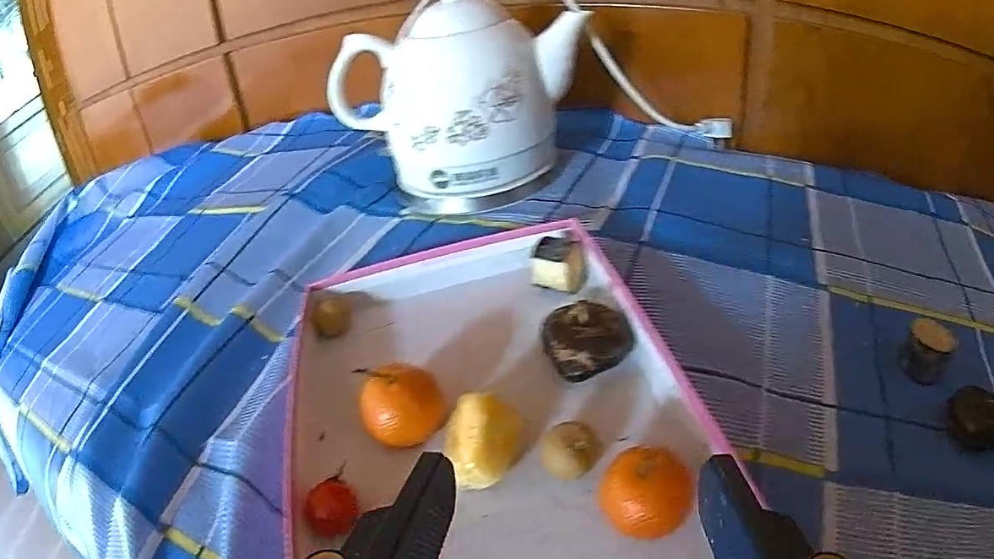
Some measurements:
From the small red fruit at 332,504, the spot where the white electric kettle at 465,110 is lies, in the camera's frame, 24 mm right, 243 mm up and 165 mm forward.
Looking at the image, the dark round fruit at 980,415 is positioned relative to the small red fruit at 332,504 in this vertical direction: up.
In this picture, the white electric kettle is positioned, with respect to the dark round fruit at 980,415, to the left.
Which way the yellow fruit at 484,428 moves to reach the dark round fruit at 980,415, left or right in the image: right.
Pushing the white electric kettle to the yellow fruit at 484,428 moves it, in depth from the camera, closer
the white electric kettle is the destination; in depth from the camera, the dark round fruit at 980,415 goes farther
